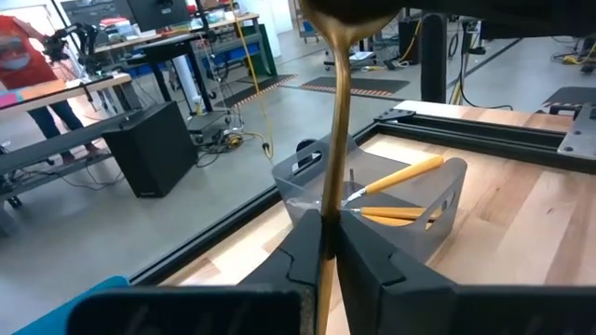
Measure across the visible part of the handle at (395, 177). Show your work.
True size ~ 9.5 cm
Edge pixels: (366, 190), (443, 159)
Size in the image = sqrt((443 - 366)**2 + (190 - 159)**2) = 83 px
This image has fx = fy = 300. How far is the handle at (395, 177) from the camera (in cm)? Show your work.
Distance = focal length * true size / size in the image = 300 * 9.5 / 83 = 34.3 cm
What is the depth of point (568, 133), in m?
0.42
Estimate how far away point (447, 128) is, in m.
0.54
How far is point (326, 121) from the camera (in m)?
2.96
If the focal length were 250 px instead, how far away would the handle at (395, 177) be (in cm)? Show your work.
Distance = focal length * true size / size in the image = 250 * 9.5 / 83 = 28.6 cm
